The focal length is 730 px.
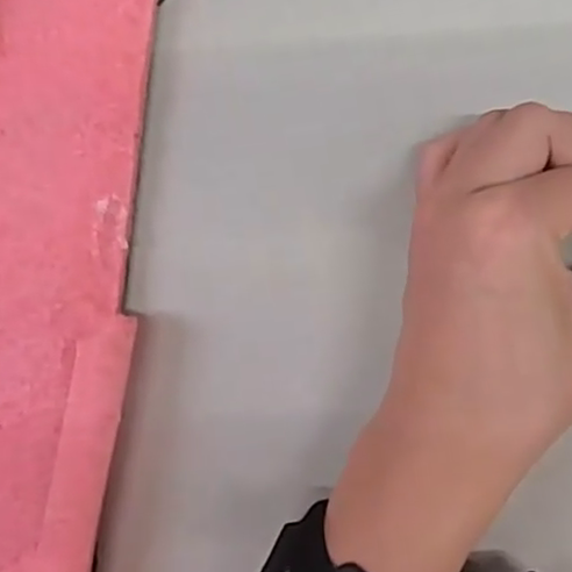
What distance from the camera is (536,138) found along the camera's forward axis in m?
0.228

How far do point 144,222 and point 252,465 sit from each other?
0.104 metres

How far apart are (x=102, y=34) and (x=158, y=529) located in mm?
196

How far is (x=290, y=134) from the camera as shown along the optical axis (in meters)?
0.282

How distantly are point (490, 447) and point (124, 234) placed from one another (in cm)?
15.6

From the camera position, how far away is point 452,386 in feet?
0.723

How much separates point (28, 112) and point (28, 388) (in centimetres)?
10.9

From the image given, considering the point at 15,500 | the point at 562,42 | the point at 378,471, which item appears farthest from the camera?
the point at 15,500

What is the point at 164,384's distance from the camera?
299 mm

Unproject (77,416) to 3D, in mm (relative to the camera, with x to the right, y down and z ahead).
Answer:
(-76, 47, 274)

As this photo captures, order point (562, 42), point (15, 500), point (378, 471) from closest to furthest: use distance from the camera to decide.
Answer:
point (378, 471) → point (562, 42) → point (15, 500)

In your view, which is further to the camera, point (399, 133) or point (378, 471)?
point (399, 133)

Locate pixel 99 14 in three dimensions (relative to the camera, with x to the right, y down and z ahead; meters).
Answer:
(-0.074, -0.107, 0.277)

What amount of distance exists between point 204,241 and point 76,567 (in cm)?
12.8

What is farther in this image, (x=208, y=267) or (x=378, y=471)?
(x=208, y=267)

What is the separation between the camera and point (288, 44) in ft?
0.919

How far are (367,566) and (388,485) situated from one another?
0.025 meters

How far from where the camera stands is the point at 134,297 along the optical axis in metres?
0.298

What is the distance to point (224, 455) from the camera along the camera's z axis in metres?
0.290

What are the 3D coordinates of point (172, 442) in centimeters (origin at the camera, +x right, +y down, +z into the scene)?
(-4.5, 6.1, 29.8)

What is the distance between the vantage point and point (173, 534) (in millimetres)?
299

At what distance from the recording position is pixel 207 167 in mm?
288

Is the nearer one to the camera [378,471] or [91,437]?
[378,471]
